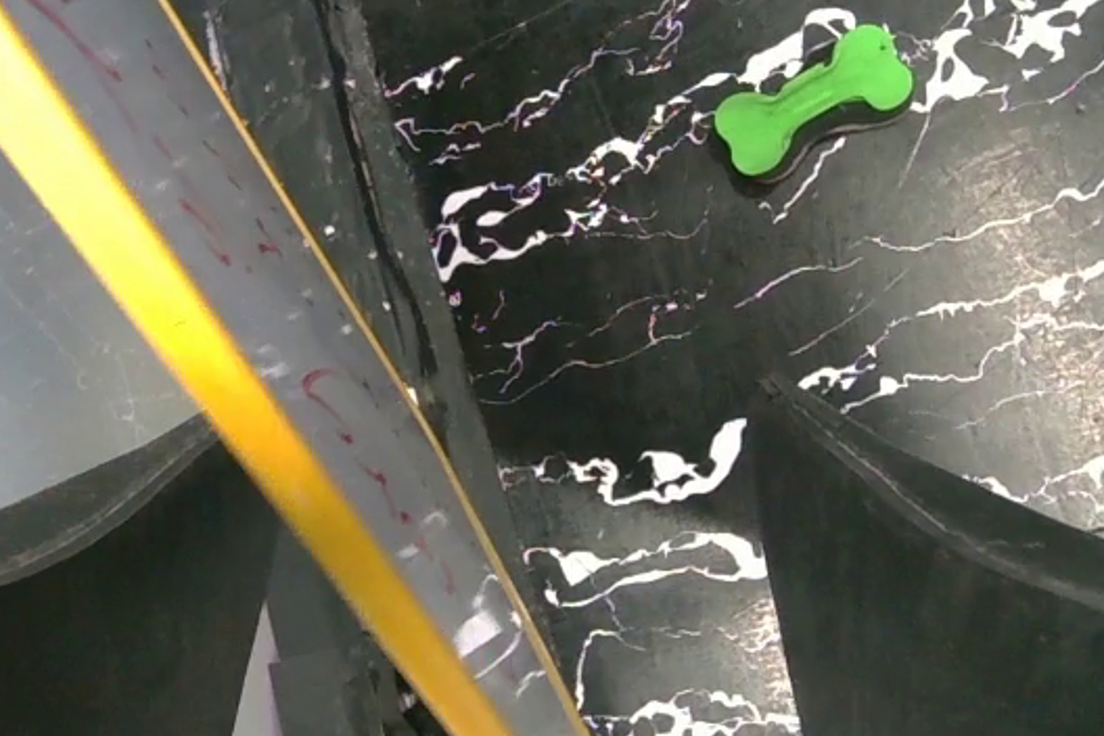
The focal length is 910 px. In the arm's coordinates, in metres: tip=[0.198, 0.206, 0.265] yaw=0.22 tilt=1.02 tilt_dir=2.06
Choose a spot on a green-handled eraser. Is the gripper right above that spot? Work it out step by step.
Green-handled eraser: at (845, 93)
Where the gripper would land: (744, 366)
Error right in the image: about 0.047 m
Error up in the image: about 0.104 m
Image right, in the arm's axes = (cos(yaw), sin(yaw)) = (cos(0.22), sin(0.22)) = (0.976, 0.218)
Image up, in the arm's axes = (-sin(yaw), cos(yaw)) = (-0.218, 0.976)
Move = error right * image right + error up * image up = 0.047 * (0.976, 0.218) + 0.104 * (-0.218, 0.976) = (0.023, 0.112) m
Goal = tip + move = (0.198, 0.206) + (0.023, 0.112) = (0.221, 0.318) m
Distance to move = sqrt(0.023^2 + 0.112^2) = 0.114 m
Lined up (within 0.02 m)? 0.114 >= 0.02, so no
